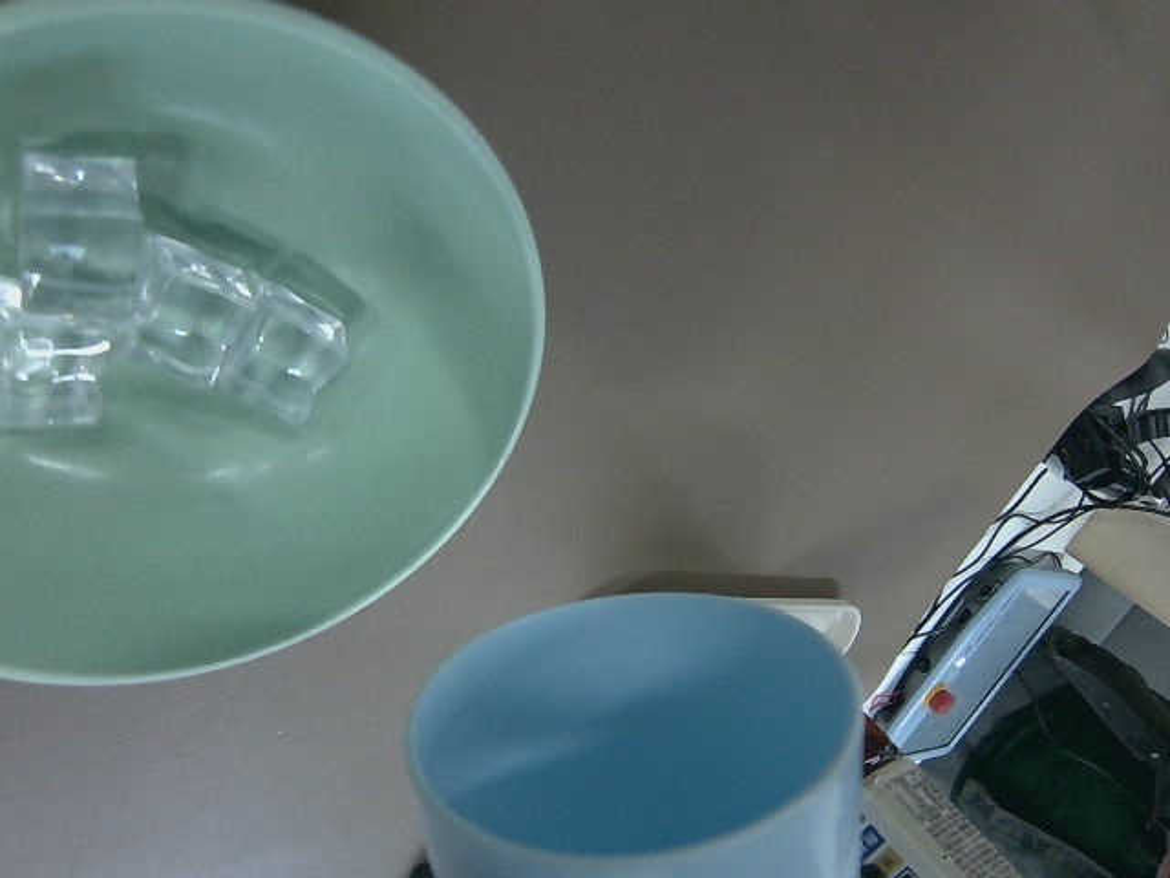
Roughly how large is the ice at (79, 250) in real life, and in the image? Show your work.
Actual size ~ 3.4 cm
Opposite edges: (76, 315), (84, 158)
Size in pixels = sqrt((84 - 76)**2 + (315 - 158)**2) = 157 px
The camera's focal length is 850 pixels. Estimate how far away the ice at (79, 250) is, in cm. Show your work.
Distance = focal length * actual size / size in pixels = 850 * 3.4 / 157 = 18.4 cm
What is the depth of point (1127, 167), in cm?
38.7
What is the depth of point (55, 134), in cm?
16.2
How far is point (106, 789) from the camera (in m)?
0.27
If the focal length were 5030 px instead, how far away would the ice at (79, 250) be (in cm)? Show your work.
Distance = focal length * actual size / size in pixels = 5030 * 3.4 / 157 = 108.9 cm
